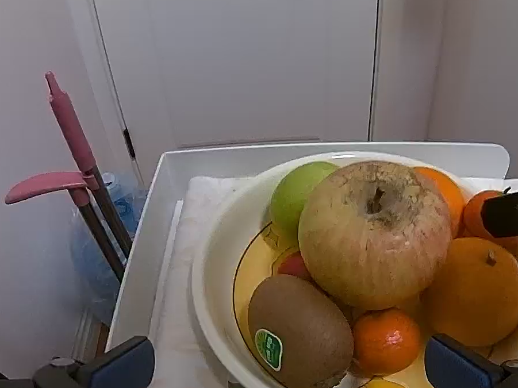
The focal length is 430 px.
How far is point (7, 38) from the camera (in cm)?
67.0
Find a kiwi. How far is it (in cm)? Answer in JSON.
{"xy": [302, 338], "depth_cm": 18.5}
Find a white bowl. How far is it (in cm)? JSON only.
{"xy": [242, 219], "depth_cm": 26.9}
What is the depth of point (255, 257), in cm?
26.7
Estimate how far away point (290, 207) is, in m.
0.240
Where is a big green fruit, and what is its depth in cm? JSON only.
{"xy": [290, 198], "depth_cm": 24.1}
